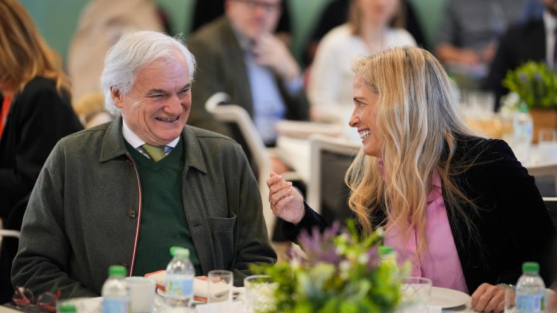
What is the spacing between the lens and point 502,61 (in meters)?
13.9

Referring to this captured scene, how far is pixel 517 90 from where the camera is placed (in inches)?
378

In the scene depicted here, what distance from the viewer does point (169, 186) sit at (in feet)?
17.2

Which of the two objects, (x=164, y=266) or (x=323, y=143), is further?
(x=323, y=143)

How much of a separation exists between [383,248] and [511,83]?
6.11 metres

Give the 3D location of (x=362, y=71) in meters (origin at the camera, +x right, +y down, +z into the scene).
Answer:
(0.26, -0.26, 5.20)

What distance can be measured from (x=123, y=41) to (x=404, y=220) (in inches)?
41.7

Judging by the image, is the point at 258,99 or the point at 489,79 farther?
the point at 489,79

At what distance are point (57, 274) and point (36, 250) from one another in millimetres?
102

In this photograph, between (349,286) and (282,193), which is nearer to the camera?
(349,286)

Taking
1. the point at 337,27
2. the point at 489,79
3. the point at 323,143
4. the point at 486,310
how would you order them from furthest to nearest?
1. the point at 337,27
2. the point at 489,79
3. the point at 323,143
4. the point at 486,310

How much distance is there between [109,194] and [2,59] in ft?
6.35

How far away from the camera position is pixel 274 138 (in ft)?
37.2

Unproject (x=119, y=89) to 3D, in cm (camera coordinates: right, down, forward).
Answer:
(-51, -21, 538)

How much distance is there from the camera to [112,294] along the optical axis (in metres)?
3.65

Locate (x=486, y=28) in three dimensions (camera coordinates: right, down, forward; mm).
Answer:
(2118, -1309, 17219)

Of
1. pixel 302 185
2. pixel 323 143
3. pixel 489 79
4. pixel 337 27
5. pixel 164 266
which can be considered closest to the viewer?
pixel 164 266

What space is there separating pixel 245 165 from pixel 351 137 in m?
4.00

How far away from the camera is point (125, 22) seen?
57.8ft

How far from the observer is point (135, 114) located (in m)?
5.29

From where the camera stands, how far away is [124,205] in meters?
5.12

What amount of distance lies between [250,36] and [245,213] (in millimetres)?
6202

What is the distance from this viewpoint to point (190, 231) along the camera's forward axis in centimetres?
517
